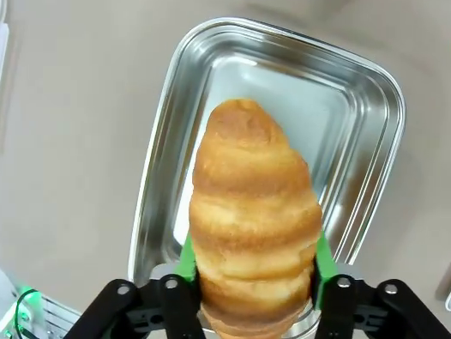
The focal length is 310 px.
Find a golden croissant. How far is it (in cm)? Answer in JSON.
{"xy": [255, 213], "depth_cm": 10.1}
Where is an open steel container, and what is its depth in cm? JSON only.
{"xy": [378, 144], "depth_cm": 17.1}
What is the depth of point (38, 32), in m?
0.191
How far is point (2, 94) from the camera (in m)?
0.200
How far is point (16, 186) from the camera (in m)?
0.218
